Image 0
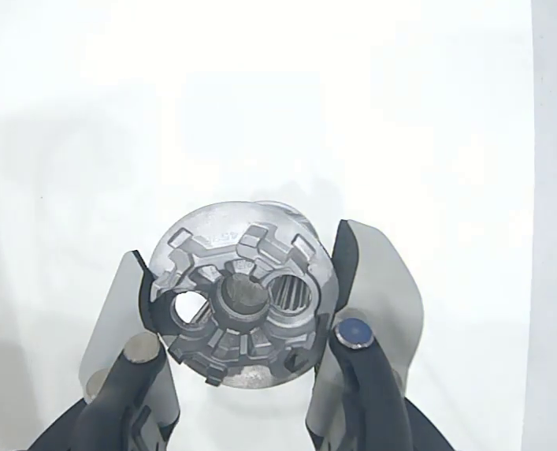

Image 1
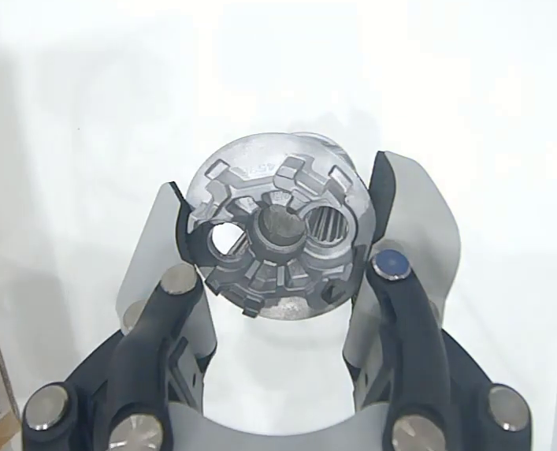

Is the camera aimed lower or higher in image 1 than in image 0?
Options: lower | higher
lower
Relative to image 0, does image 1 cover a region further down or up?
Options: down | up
down
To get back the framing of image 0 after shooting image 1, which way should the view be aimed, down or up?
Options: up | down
up
